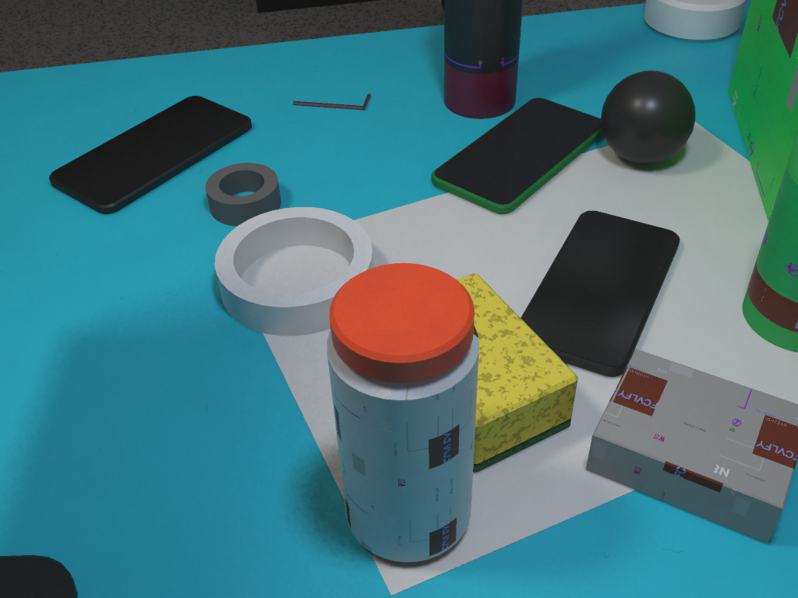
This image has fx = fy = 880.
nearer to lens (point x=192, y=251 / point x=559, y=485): point x=559, y=485
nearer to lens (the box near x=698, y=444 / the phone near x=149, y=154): the box
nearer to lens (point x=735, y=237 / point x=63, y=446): point x=63, y=446
